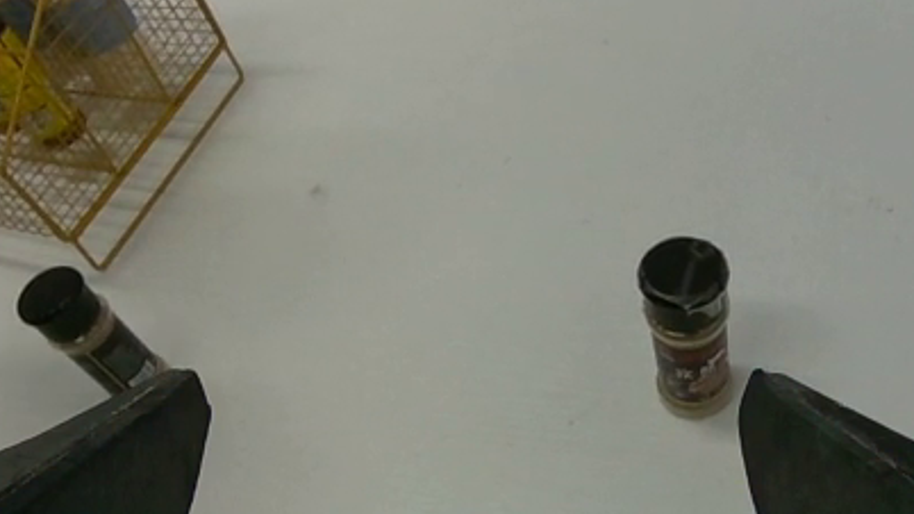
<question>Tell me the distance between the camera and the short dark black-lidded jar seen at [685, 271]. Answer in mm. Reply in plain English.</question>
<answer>400 millimeters or so.</answer>
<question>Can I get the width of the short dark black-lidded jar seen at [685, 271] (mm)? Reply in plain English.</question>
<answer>It measures about 35 millimeters.</answer>
